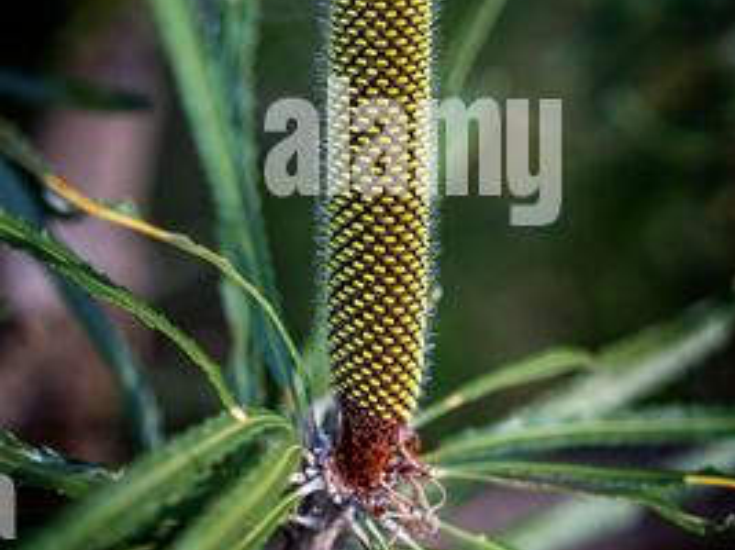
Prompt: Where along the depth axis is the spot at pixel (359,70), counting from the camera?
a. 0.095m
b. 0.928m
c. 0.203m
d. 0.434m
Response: d

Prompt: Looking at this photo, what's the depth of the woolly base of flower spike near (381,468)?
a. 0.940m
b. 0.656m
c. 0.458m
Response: c

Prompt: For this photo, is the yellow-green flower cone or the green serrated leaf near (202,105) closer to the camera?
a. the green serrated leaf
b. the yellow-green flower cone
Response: b

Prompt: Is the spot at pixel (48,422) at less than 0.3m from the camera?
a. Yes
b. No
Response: b

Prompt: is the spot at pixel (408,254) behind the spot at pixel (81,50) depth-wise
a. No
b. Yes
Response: a

